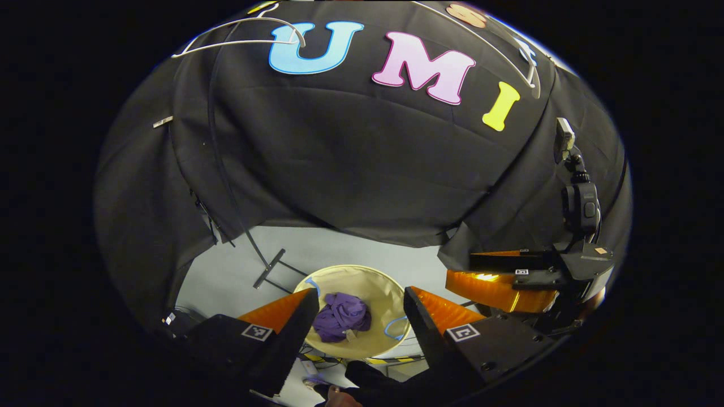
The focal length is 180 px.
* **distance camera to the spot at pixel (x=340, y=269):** 54cm
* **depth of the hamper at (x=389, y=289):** 53cm
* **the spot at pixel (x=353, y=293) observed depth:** 63cm
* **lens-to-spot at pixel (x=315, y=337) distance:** 49cm
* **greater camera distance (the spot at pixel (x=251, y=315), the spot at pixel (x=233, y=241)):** the spot at pixel (x=233, y=241)
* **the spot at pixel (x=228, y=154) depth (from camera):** 66cm
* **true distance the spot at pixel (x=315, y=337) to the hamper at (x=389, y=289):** 36cm
